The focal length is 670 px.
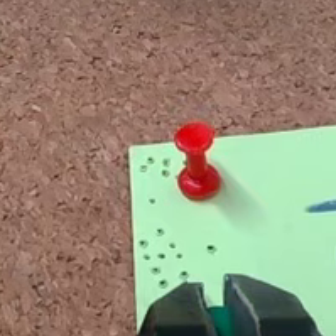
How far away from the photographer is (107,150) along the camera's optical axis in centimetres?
13.1

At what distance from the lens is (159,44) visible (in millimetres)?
148

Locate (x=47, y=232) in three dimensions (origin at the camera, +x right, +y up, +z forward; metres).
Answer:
(-0.022, -0.012, 0.120)

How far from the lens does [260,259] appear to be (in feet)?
0.375

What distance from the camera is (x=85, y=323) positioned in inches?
4.27

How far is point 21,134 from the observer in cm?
13.5

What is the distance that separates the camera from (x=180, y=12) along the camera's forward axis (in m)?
0.154

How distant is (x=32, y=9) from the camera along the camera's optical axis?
15.8cm

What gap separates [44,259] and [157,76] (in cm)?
4.8

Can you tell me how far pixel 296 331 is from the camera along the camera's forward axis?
79 mm

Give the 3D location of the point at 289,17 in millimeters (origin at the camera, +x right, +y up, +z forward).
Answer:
(27, 33, 151)

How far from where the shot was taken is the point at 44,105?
13.9cm

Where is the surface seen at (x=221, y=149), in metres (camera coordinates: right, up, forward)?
(0.010, 0.003, 0.129)

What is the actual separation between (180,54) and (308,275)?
2.30 inches

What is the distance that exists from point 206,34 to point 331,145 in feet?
0.130

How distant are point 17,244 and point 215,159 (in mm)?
40

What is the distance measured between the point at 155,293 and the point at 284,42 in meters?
0.065
